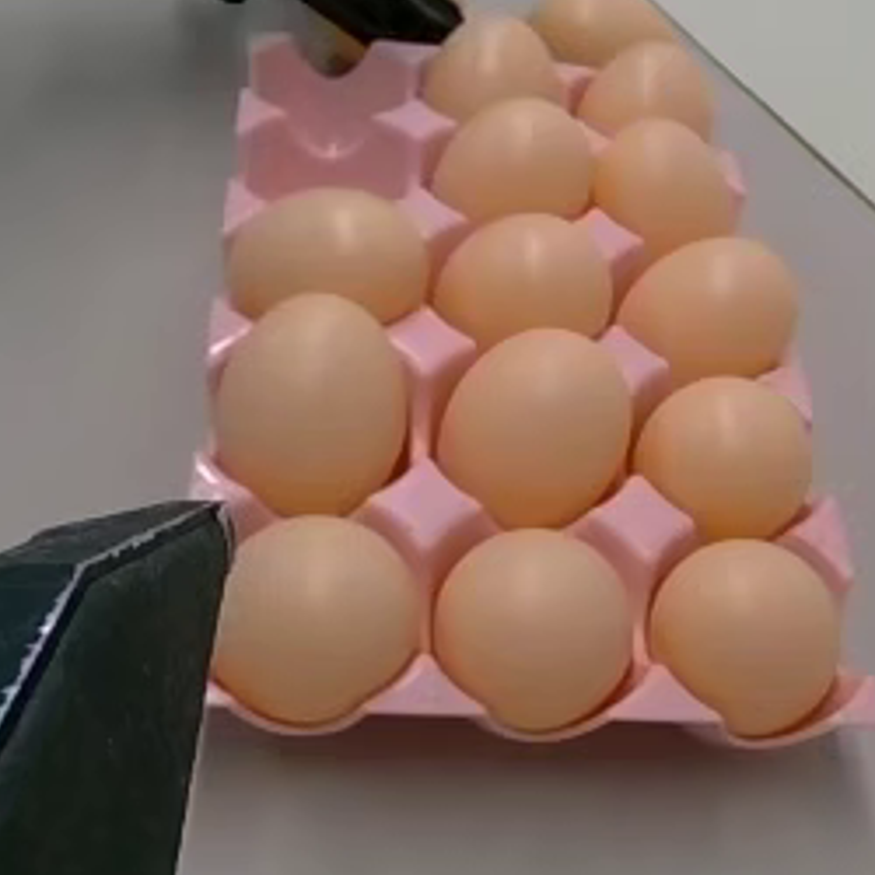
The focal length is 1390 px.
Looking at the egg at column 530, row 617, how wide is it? 3.7 cm.
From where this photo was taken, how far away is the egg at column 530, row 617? 24.9 cm.
